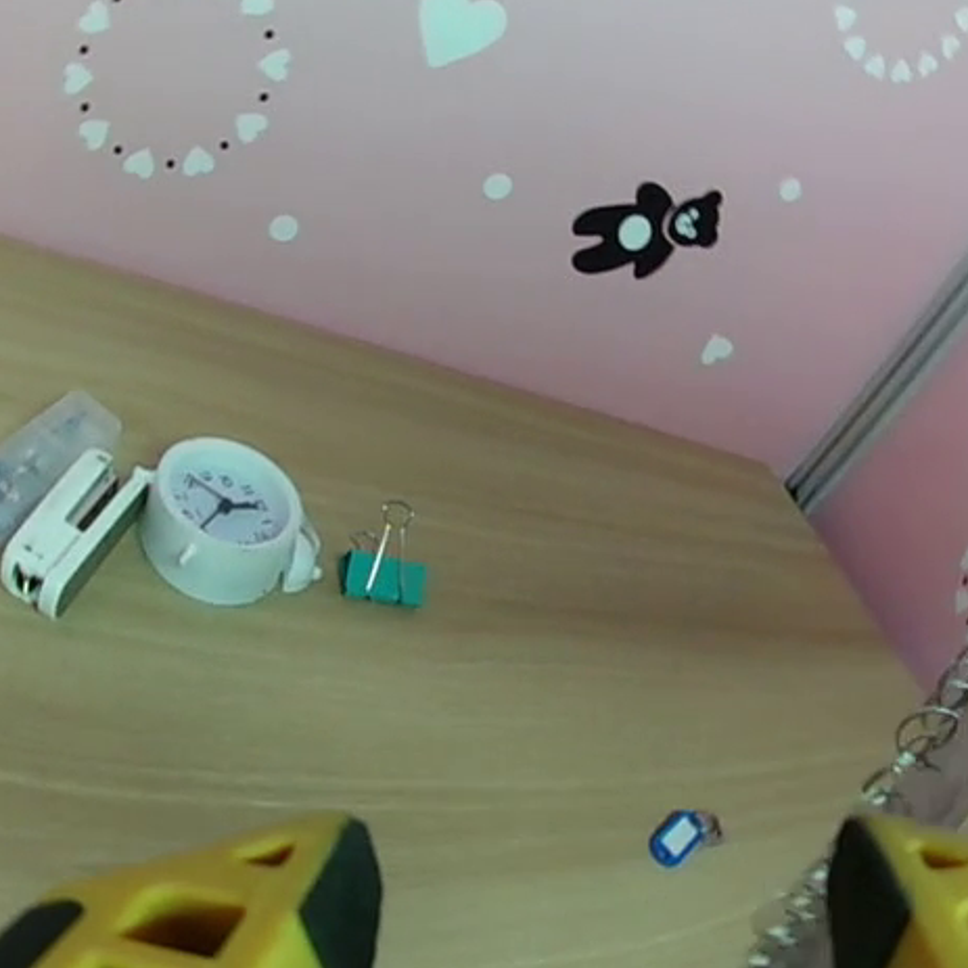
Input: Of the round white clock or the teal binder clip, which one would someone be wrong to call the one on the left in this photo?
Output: The teal binder clip.
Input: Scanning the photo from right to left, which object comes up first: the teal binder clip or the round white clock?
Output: The teal binder clip.
